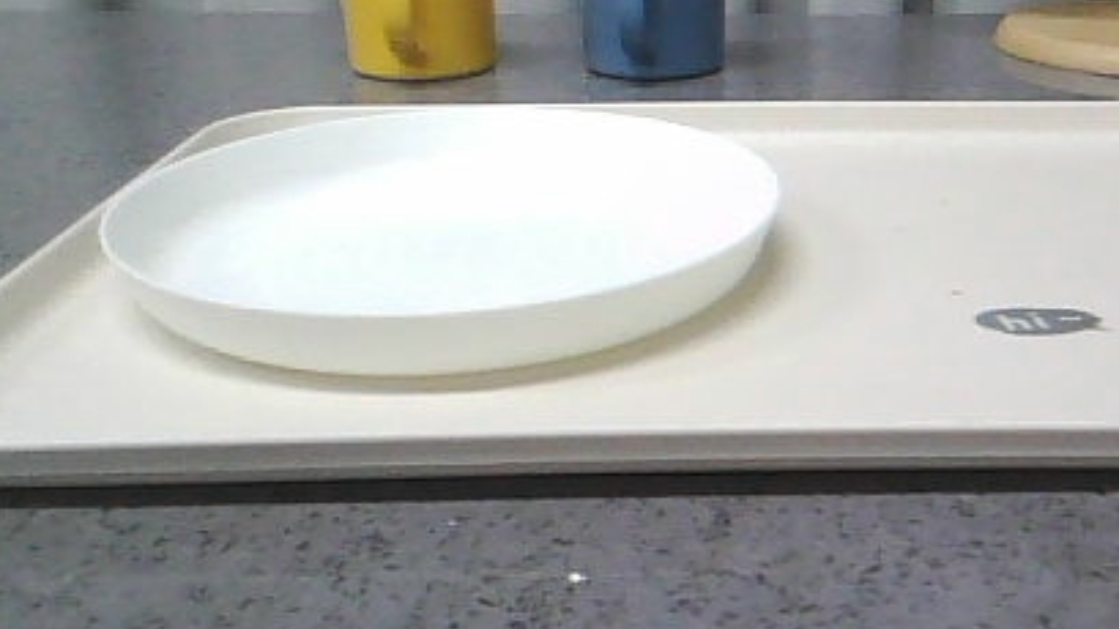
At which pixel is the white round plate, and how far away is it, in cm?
(222, 239), 40.3 cm
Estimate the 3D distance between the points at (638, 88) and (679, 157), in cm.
18.4
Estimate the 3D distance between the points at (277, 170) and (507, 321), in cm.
17.0
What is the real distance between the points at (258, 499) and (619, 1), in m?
0.376
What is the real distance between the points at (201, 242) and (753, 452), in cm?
21.3
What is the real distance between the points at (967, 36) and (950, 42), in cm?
1.4
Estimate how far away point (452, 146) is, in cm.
45.9
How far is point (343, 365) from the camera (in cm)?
30.4
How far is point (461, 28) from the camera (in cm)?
60.6
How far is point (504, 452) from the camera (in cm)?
26.4
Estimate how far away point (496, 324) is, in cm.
30.1
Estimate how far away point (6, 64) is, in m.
0.781
